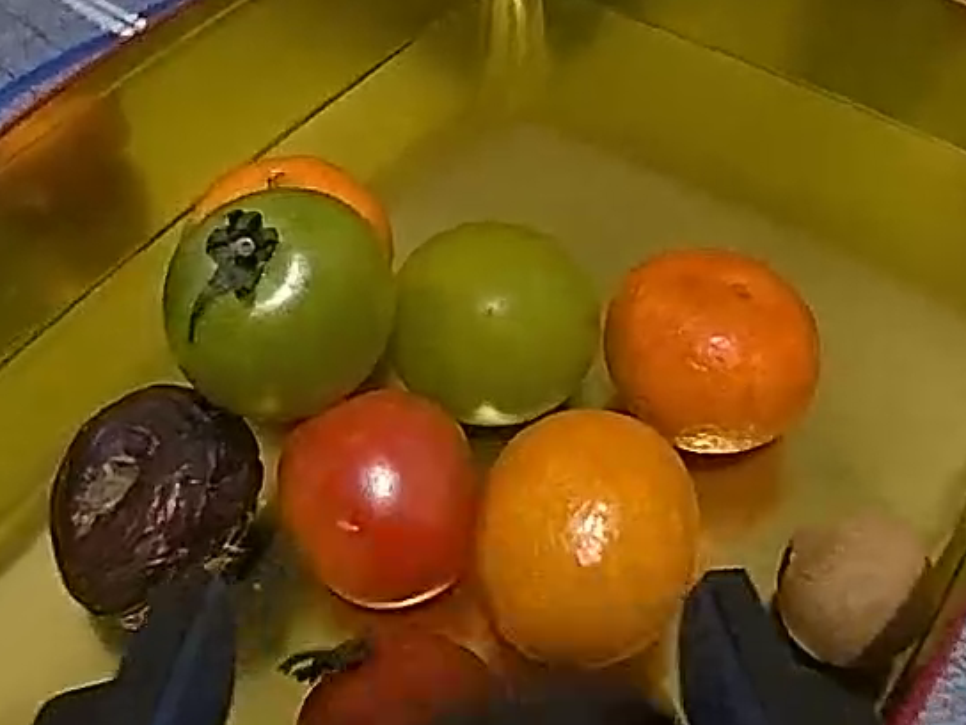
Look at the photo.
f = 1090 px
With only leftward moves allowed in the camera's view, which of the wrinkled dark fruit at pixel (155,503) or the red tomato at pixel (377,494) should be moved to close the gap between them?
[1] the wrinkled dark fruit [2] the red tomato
[2]
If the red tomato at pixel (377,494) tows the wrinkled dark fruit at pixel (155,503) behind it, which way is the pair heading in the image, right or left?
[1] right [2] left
[1]
